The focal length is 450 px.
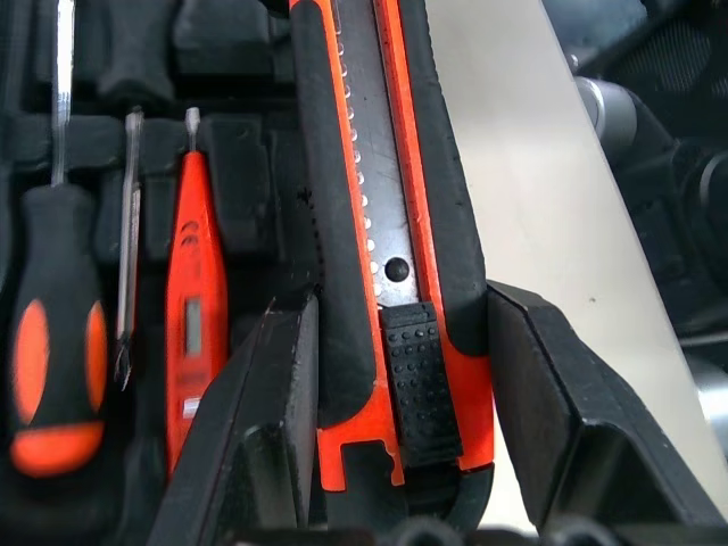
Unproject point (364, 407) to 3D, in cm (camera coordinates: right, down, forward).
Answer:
(0.0, 2.8, 9.3)

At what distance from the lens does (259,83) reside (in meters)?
0.17

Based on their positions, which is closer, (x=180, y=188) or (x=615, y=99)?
(x=180, y=188)

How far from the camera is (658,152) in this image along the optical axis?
0.31 metres

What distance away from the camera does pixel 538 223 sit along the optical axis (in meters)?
0.19

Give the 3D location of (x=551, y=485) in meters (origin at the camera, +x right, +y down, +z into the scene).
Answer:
(0.028, 0.032, 0.067)

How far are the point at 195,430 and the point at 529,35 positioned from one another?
0.24 m

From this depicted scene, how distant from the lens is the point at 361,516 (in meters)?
0.09

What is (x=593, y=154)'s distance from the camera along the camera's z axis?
206mm

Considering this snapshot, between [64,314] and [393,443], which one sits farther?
[64,314]

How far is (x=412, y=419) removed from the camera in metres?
0.09

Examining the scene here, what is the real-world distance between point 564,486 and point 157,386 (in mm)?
113

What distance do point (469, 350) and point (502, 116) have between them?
144 mm

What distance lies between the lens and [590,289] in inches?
7.26

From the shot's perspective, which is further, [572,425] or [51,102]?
[51,102]

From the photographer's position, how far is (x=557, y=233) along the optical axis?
190 millimetres

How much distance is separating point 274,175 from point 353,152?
64mm
